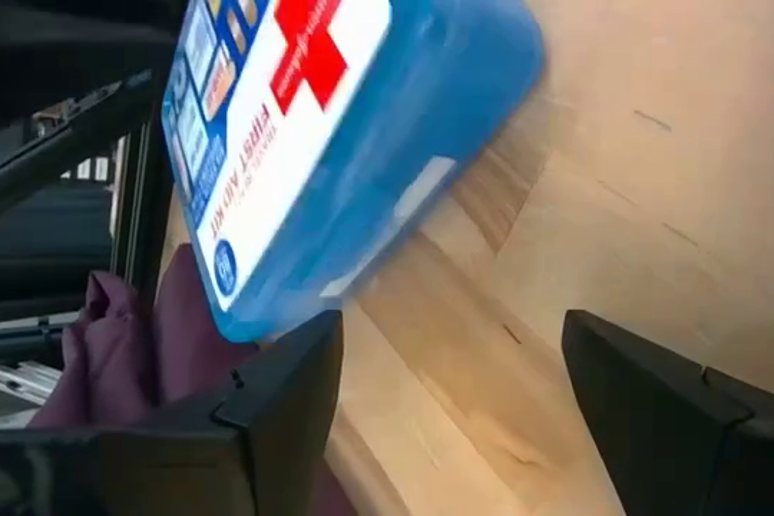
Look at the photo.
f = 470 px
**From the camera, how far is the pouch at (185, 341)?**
about 9.2 in

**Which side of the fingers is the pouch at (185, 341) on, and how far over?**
left by 5.1 in

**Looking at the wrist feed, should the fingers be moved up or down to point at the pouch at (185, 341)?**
down

